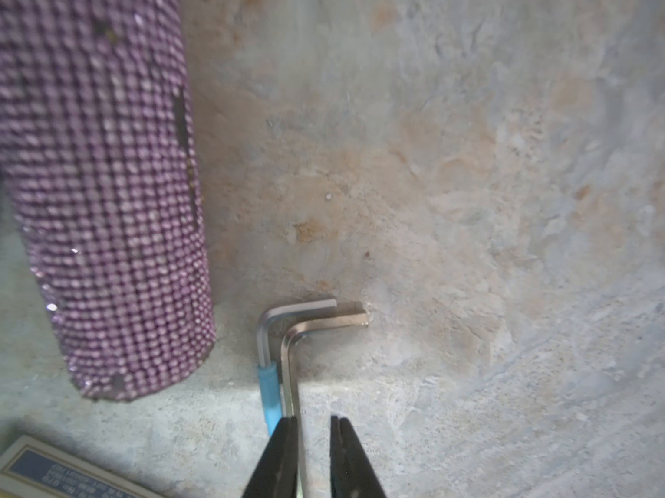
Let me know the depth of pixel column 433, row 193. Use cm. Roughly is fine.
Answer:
9 centimetres
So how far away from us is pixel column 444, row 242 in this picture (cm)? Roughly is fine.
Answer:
10 centimetres
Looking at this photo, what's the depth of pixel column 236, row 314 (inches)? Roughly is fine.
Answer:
4 inches
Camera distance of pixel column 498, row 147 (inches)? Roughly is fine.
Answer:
4 inches
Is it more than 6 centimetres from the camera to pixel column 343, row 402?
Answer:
Yes
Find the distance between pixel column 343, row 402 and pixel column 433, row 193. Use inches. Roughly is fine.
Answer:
3 inches
